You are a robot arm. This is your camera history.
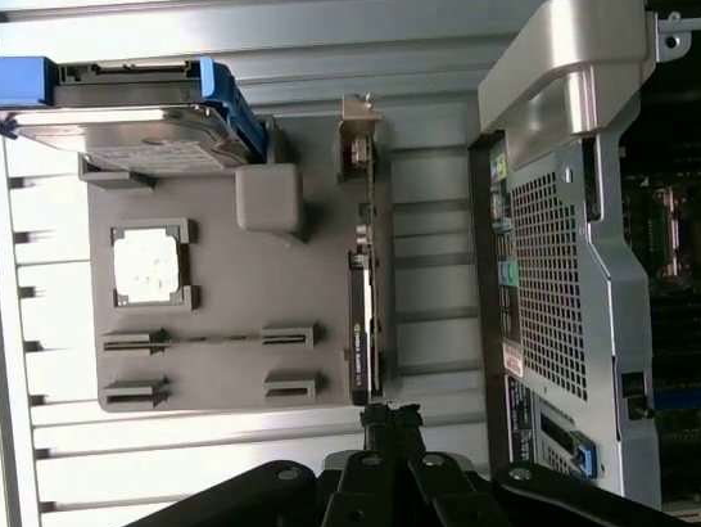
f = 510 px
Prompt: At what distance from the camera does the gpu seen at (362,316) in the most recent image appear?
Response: 0.291 m

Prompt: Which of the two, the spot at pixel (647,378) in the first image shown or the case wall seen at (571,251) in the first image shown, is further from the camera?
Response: the case wall seen at (571,251) in the first image shown

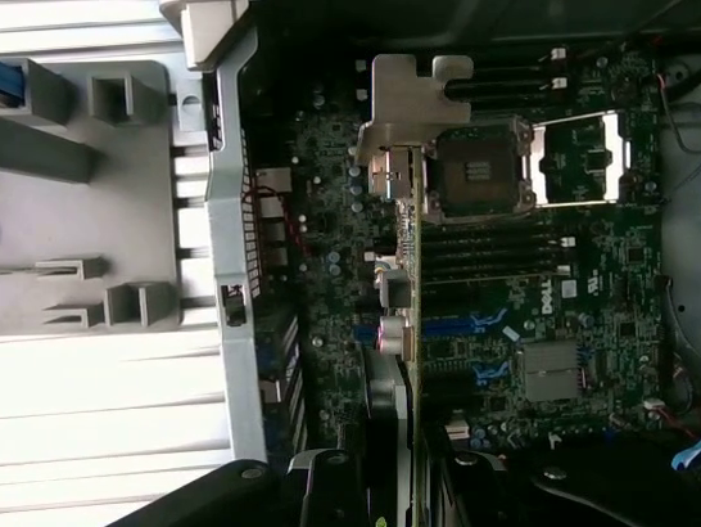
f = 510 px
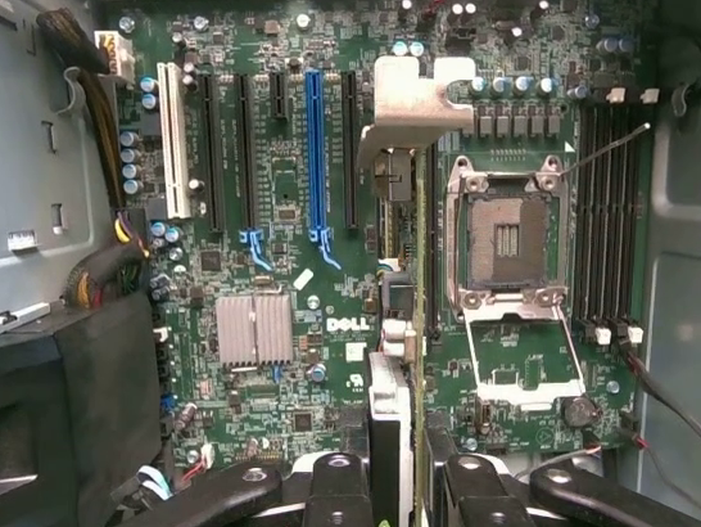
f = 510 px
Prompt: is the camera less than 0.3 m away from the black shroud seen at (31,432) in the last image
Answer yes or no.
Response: yes

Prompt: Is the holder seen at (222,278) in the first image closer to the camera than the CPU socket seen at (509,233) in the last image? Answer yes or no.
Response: no

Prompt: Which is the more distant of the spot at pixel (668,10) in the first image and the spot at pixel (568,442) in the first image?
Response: the spot at pixel (568,442) in the first image

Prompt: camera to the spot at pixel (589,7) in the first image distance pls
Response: 0.202 m

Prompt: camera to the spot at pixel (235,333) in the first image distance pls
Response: 0.366 m

